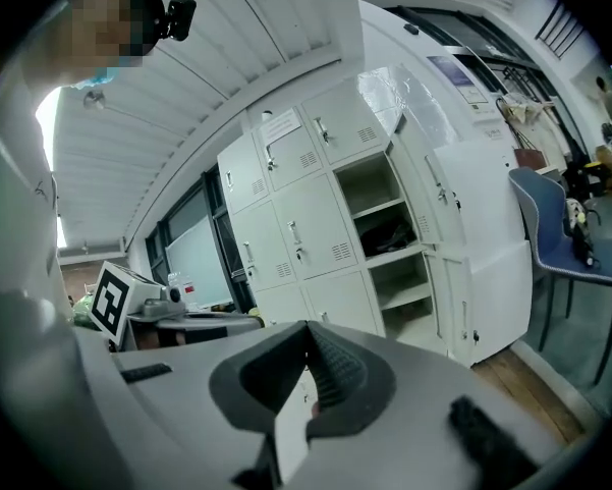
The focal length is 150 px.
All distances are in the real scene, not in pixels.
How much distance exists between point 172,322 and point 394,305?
30.64 inches

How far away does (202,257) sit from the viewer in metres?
1.971

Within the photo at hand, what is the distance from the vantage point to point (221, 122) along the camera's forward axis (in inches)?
52.76

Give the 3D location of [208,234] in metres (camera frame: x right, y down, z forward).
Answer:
(-1.339, -0.140, 1.902)

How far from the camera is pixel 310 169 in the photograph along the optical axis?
0.664 metres

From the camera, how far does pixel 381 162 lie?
670 mm

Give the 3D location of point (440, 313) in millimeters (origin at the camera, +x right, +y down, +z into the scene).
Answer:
(575, 293, 501)

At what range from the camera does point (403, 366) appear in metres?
0.045

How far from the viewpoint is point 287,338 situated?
0.082 m

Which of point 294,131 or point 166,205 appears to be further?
point 166,205

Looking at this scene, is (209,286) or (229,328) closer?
(229,328)

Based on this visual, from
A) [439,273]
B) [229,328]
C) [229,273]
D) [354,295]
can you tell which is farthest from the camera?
[229,273]

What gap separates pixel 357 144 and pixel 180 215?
289.6cm

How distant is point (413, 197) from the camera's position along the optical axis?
1.624 feet

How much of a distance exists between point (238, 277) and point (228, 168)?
4.316 feet

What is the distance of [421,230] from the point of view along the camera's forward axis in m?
0.532

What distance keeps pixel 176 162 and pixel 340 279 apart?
2.489m

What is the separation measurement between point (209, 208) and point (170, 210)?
130.3cm

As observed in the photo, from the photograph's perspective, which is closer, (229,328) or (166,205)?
(229,328)

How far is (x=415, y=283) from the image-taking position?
2.376 feet

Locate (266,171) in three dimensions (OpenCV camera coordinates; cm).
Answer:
(-20.5, -37.8, 73.6)

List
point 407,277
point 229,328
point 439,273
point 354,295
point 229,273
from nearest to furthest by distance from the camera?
point 229,328 < point 439,273 < point 354,295 < point 407,277 < point 229,273

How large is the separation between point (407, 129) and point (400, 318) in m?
0.947
